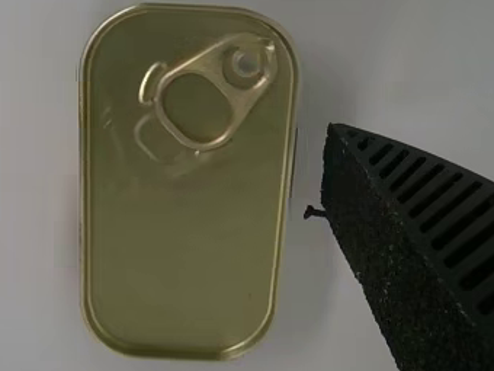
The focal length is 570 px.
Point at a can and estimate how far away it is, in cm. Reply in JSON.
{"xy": [188, 86], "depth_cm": 15.2}
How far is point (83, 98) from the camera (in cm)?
15.2
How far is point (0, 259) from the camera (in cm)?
22.0
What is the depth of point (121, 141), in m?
0.16
